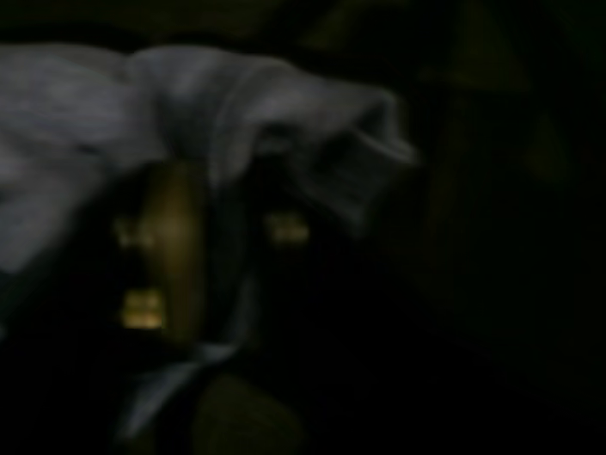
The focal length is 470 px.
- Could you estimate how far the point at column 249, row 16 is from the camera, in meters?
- 0.113 m.
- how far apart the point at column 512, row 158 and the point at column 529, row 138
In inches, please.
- 0.2 in.
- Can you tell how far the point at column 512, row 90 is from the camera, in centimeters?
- 11.4 cm.
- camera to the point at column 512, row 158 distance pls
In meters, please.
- 0.117 m.
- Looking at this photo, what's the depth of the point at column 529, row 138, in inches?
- 4.6 in.
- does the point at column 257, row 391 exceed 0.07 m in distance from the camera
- Yep.
